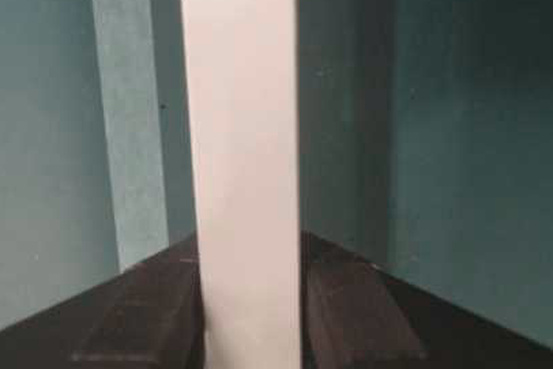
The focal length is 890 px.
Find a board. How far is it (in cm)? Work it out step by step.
Location: (237, 75)
Edges: (193, 190), (298, 188)
Size in the image = √((298 − 193)² + (190 − 188)²) = 105 px
Physical size ≈ 1.5 cm
Depth = focal length × physical size / size in the image = 890 × 1.5 / 105 = 12.7 cm
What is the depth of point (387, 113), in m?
0.194
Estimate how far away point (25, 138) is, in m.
0.199
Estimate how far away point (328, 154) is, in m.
0.198
